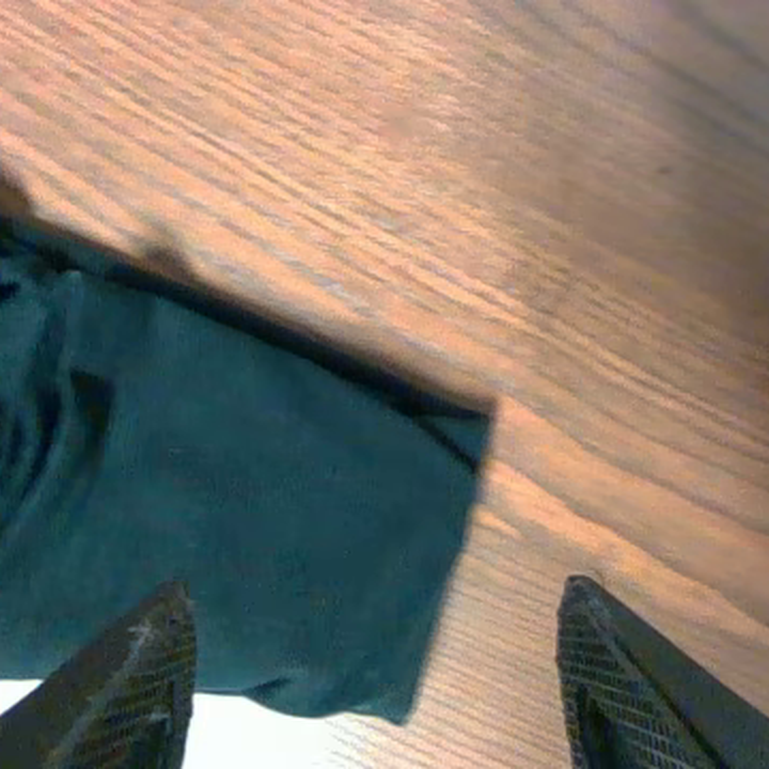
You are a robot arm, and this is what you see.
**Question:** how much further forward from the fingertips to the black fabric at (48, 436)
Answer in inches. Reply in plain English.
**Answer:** 6.9 inches along the approach axis.

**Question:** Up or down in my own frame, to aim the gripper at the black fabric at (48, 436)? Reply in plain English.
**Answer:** It's down in the gripper's frame.

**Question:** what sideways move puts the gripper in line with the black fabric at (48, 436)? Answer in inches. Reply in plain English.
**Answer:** 5.3 inches left, approximately.

